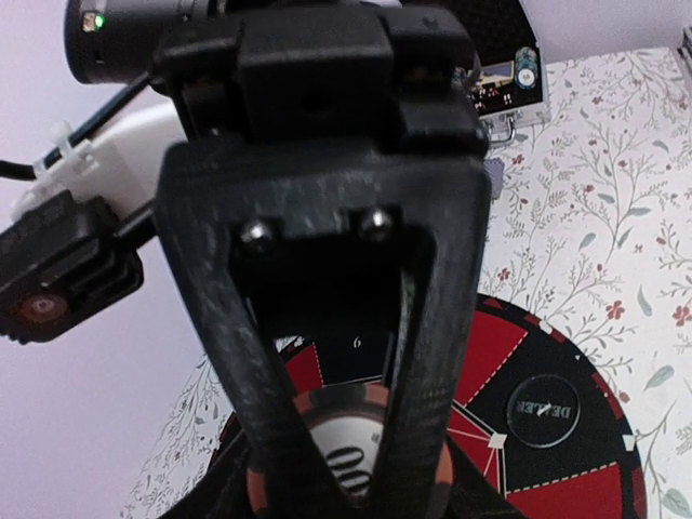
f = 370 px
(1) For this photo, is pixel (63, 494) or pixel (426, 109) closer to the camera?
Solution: Pixel (426, 109).
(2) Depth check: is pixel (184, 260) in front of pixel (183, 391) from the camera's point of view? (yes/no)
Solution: Yes.
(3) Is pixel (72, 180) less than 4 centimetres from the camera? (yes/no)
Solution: No.
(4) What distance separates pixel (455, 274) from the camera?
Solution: It's roughly 6.4 centimetres from the lens.
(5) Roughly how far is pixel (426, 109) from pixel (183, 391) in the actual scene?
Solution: The distance is about 63.5 centimetres.
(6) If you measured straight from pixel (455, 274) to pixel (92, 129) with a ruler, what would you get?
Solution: Estimated: 9.5 centimetres.
